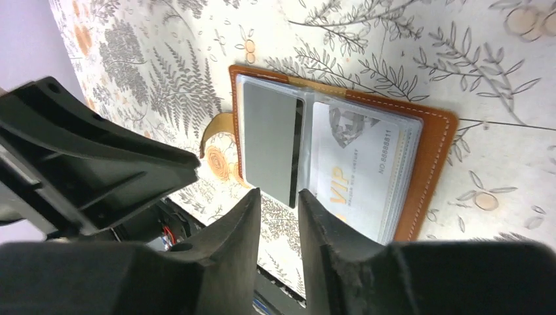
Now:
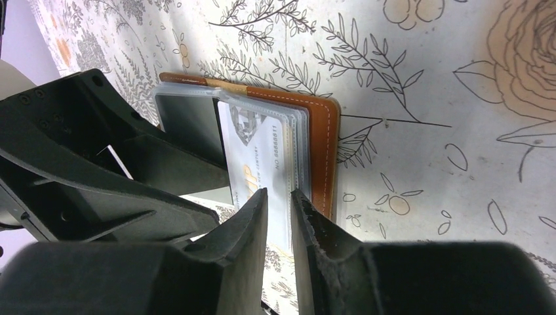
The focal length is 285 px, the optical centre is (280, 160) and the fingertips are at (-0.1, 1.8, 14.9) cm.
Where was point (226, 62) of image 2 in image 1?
[303, 60]
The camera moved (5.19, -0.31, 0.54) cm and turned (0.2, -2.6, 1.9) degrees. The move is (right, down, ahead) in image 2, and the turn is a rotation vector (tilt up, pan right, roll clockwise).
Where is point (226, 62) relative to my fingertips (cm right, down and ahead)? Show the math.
In image 1: (303, 60)
Lens distortion: small
Corrected for the turn = (303, 60) rotated by (-0.2, 2.6, -1.9) degrees = (313, 60)
Disparity in x = 313 - 226 = 87 px
Pixels from centre = 313 - 280 = 33 px
Depth = (focal length * move right - pixels from centre * move ahead) / disparity = (285 * 5.19 - 33 * 0.54) / 87 = (1479.15 - 17.82) / 87 = 1461.33 / 87 = 16.8 cm
Right of the camera = (x - centre x) * depth / focal length = (226 - 280) * 16.8 / 285 = -3.2 cm
Down from the camera = (y - centre y) * depth / focal length = (62 - 160) * 16.8 / 285 = -5.8 cm
From the fingertips = (right, down, depth) - fingertips = (-3.2, -5.8, 16.8) - (-0.1, 1.8, 14.9) = (-3.1, -7.6, 1.9) cm
Would closing now pinch that exact spot? no
